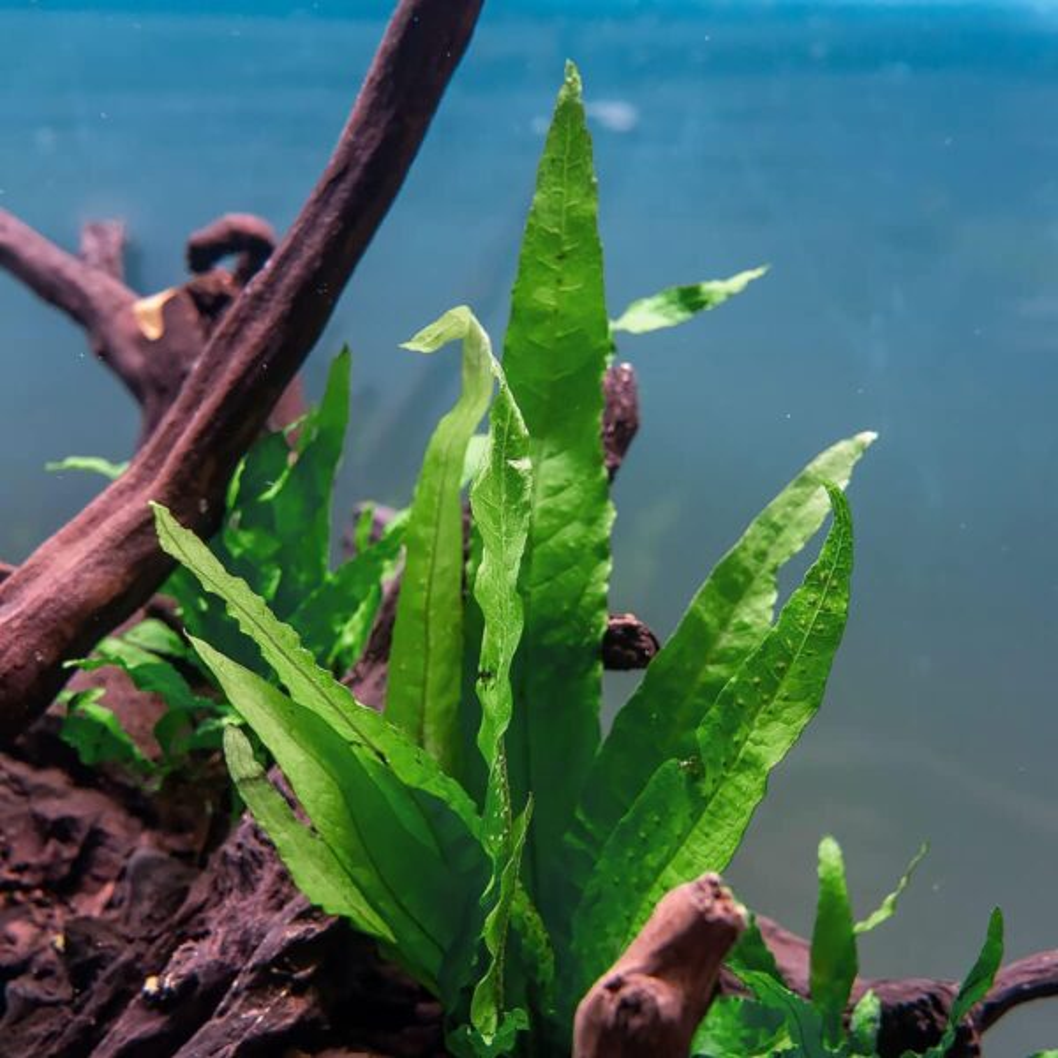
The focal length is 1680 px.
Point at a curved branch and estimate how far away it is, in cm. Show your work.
Position in the image: (231, 244)
Opposite edges: (187, 251), (275, 240)
Apparent span = sqrt((275 - 187)^2 + (251 - 240)^2) = 89 px
True span ≈ 2.9 cm
Distance from the camera = focal length * true span / apparent span = 1680 * 2.9 / 89 = 54.7 cm
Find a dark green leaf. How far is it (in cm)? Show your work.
Position in the image: (561, 489)
Opposite edges: (547, 919), (568, 66)
Apparent span = sqrt((568 - 547)^2 + (919 - 66)^2) = 853 px
True span ≈ 18.3 cm
Distance from the camera = focal length * true span / apparent span = 1680 * 18.3 / 853 = 36.0 cm
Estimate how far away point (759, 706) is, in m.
0.31
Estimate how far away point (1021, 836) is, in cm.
54.0
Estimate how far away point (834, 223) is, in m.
0.53
